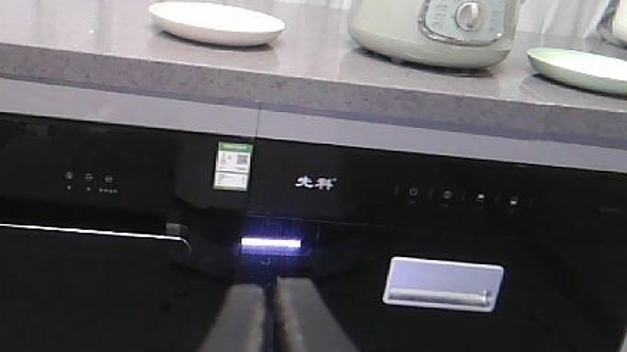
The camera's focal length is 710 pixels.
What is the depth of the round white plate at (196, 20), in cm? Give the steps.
Actual size ≈ 17.6 cm
Endpoints: (152, 13), (278, 34)
Size in pixels = sqrt((278 - 152)^2 + (34 - 13)^2) = 128 px
Distance = focal length * actual size / size in pixels = 710 * 17.6 / 128 = 97.6 cm
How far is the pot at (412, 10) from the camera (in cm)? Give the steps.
Actual size ≈ 23.1 cm
Endpoints: (352, 3), (515, 24)
Size in pixels = sqrt((515 - 352)^2 + (24 - 3)^2) = 164 px
Distance = focal length * actual size / size in pixels = 710 * 23.1 / 164 = 100.0 cm
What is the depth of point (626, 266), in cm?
103.6
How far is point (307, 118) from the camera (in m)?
0.916
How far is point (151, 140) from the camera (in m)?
0.910
